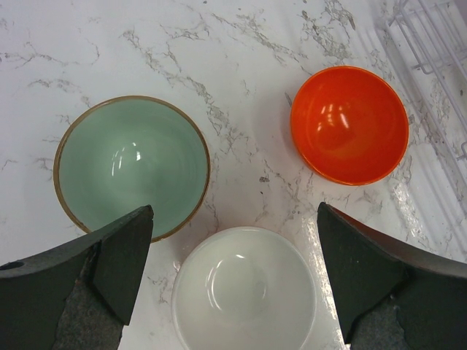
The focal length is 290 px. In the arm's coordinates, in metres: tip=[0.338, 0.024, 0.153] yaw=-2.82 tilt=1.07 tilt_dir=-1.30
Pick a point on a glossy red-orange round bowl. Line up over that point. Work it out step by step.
Glossy red-orange round bowl: at (349, 123)
Spot straight below the gripper: (225, 220)
Error right in the image ≈ 0.125 m
Error up in the image ≈ 0.097 m
Image right, in the arm's axes = (cos(yaw), sin(yaw)) = (cos(-2.82), sin(-2.82)) = (-0.949, -0.316)
Image up, in the arm's axes = (-sin(yaw), cos(yaw)) = (0.316, -0.949)
Move = error right × image right + error up × image up = 0.125 × (-0.949, -0.316) + 0.097 × (0.316, -0.949) = (-0.088, -0.132) m
Target = tip + move = (0.338, 0.024) + (-0.088, -0.132) = (0.250, -0.108) m
Distance to move = √((-0.088)² + (-0.132)²) = 0.159 m
Already lined up (within 0.02 m)? 0.159 ≥ 0.02, so no
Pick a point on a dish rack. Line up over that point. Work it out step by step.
Dish rack: at (425, 32)
Spot straight below the gripper: (225, 220)
Error right in the image ≈ 0.247 m
Error up in the image ≈ 0.229 m
Image right, in the arm's axes = (cos(yaw), sin(yaw)) = (cos(-2.82), sin(-2.82)) = (-0.949, -0.316)
Image up, in the arm's axes = (-sin(yaw), cos(yaw)) = (0.316, -0.949)
Move = error right × image right + error up × image up = 0.247 × (-0.949, -0.316) + 0.229 × (0.316, -0.949) = (-0.162, -0.295) m
Target = tip + move = (0.338, 0.024) + (-0.162, -0.295) = (0.176, -0.271) m
Distance to move = √((-0.162)² + (-0.295)²) = 0.337 m
Already lined up (within 0.02 m)? 0.337 ≥ 0.02, so no
